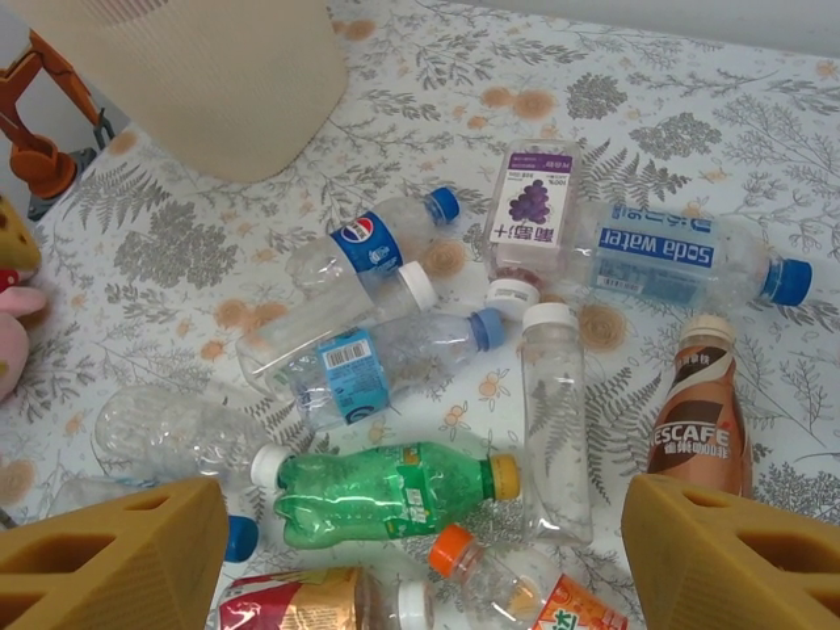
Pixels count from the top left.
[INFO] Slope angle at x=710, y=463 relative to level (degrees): 5°
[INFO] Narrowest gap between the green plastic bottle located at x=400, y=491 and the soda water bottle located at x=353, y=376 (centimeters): 2.1 cm
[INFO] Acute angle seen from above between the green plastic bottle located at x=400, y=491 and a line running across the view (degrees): 4°
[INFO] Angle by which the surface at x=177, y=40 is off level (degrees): 86°
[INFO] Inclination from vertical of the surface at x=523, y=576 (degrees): 44°
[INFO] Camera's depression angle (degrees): 61°
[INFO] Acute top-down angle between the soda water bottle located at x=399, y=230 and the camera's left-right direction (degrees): 39°
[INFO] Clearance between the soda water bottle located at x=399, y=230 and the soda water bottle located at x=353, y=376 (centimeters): 5.1 cm
